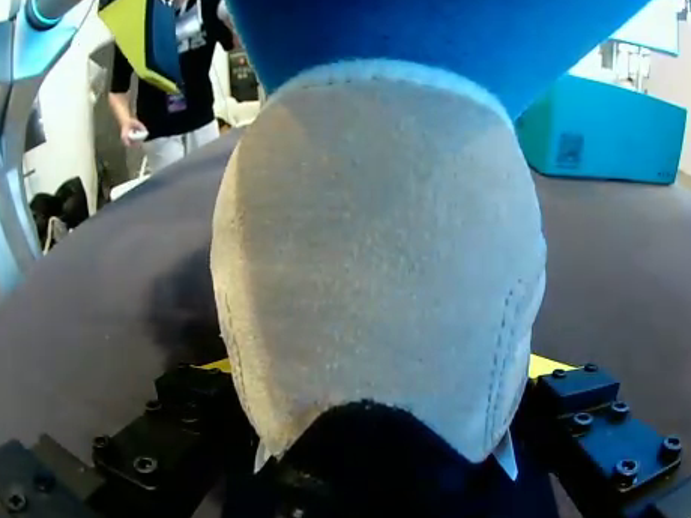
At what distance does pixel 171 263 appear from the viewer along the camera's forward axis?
0.234m

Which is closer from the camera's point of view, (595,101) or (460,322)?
(460,322)

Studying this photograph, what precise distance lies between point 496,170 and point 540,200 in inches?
11.53

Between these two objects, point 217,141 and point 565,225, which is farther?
point 217,141

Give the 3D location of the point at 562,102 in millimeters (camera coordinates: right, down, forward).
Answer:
(261, -190, 284)

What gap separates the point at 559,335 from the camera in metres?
0.137

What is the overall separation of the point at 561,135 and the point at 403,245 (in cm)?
39.7

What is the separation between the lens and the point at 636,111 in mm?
261

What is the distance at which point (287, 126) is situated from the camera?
0.051m

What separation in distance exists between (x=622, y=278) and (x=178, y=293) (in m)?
0.316

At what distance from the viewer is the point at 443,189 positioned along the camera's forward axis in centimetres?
4.8

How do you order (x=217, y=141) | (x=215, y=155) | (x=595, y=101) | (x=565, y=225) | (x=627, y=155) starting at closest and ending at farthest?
(x=565, y=225) → (x=595, y=101) → (x=627, y=155) → (x=215, y=155) → (x=217, y=141)

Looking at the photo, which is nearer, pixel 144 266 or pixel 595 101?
pixel 144 266

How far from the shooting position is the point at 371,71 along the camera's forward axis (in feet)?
0.158

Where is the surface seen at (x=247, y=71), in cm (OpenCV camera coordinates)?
(-155.8, -271.9, 394.5)

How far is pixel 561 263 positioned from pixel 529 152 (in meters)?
0.264

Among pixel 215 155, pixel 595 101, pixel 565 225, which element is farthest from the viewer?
pixel 215 155

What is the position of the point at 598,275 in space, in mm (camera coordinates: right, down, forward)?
(176, 15, 171)

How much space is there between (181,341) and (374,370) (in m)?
0.153

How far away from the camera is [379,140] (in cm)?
4.8

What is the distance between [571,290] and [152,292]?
0.290 metres

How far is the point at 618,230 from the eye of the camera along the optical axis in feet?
0.705

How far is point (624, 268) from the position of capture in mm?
171
